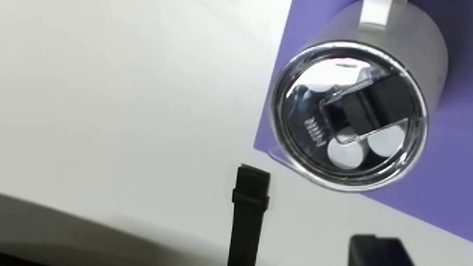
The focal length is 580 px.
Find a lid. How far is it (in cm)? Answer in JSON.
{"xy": [350, 122], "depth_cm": 31.3}
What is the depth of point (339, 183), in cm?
33.2
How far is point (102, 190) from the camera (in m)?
0.54
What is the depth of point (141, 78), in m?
0.46
